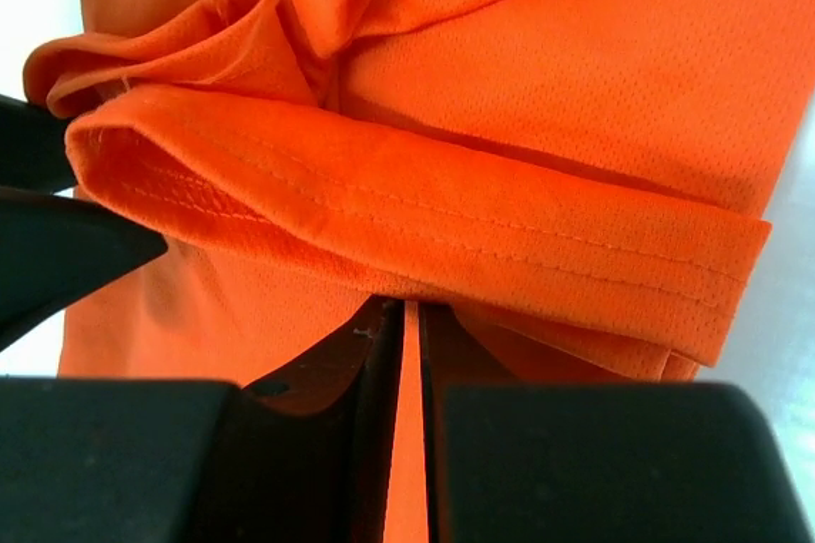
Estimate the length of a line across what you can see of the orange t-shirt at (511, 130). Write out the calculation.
Real size ≈ 14.7 cm
Endpoints: (67, 130), (797, 130)
Size in the image = 797 - 67 = 730 px
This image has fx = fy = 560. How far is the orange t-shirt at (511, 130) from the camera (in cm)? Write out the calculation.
Distance = focal length * real size / size in the image = 560 * 14.7 / 730 = 11.3 cm
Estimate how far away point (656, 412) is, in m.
0.033
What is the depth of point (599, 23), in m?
0.115
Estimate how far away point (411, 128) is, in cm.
13.3
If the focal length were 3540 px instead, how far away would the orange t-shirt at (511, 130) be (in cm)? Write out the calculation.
Distance = focal length * real size / size in the image = 3540 * 14.7 / 730 = 71.3 cm
